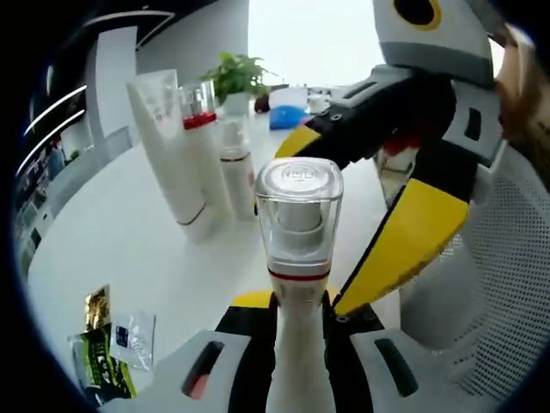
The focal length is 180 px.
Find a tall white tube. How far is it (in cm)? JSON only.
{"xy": [168, 146], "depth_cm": 12.1}
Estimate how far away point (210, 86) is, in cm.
14.7
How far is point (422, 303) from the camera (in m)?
0.12
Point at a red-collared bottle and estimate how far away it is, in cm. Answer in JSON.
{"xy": [199, 129], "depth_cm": 15.0}
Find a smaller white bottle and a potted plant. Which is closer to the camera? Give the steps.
Smaller white bottle: at (235, 168), depth ~ 16.8 cm
Potted plant: at (236, 73), depth ~ 65.3 cm
Compare the depths: 16.8 < 65.3
Closer to the camera: smaller white bottle
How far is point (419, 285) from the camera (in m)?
0.14
